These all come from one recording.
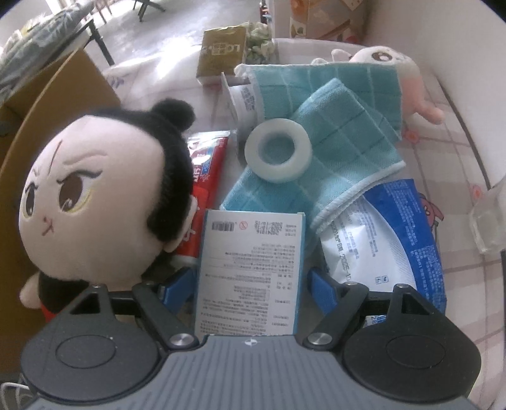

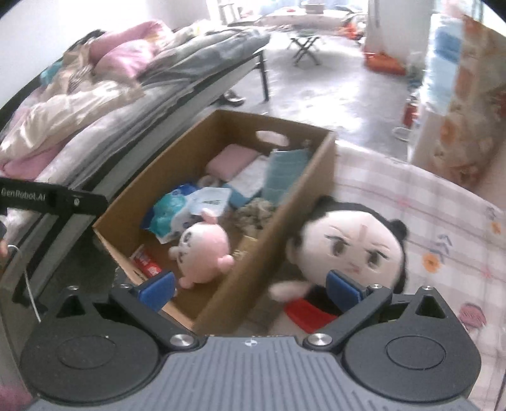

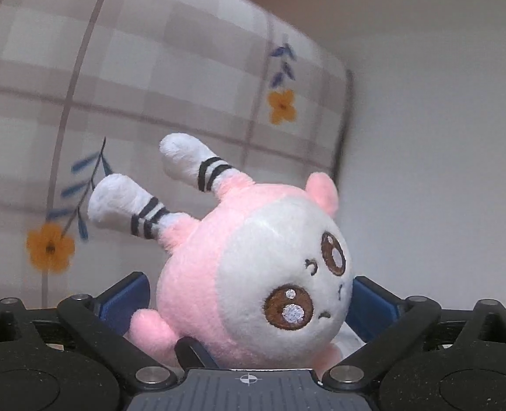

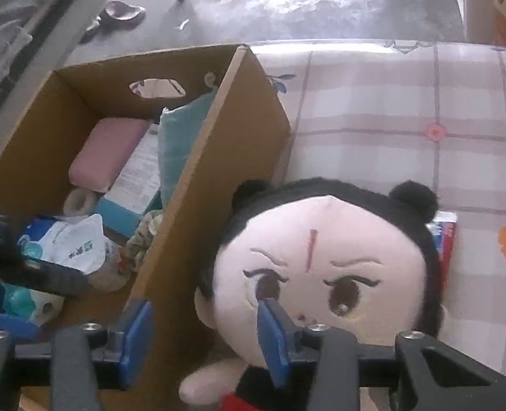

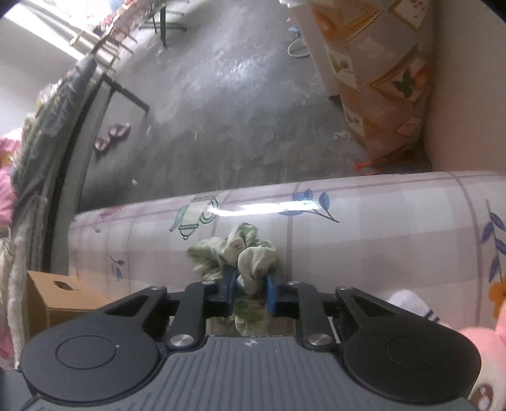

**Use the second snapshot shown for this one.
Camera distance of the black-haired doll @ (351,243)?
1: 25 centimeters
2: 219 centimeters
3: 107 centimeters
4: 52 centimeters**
1: 25 centimeters

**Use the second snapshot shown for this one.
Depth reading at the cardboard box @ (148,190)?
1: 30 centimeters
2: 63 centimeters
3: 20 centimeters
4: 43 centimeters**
4: 43 centimeters

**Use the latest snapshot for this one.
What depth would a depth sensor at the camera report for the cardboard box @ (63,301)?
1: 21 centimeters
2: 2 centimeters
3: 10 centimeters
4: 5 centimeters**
1: 21 centimeters

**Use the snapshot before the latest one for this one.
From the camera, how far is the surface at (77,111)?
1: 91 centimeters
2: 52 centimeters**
2: 52 centimeters

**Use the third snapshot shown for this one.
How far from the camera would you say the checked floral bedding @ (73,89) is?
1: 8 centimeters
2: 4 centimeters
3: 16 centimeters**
3: 16 centimeters

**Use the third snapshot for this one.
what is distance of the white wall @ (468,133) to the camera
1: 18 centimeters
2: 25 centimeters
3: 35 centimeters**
2: 25 centimeters

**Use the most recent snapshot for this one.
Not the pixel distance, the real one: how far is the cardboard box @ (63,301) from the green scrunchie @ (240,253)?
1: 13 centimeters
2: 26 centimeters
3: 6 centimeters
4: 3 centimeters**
2: 26 centimeters

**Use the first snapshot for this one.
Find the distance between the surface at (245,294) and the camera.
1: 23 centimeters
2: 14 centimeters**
2: 14 centimeters

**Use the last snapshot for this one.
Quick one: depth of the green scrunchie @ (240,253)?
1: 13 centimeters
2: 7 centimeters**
1: 13 centimeters

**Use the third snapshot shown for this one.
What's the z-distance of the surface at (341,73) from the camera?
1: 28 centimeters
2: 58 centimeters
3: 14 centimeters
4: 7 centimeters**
1: 28 centimeters

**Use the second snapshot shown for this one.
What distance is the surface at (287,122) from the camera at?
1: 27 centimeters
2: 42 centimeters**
2: 42 centimeters

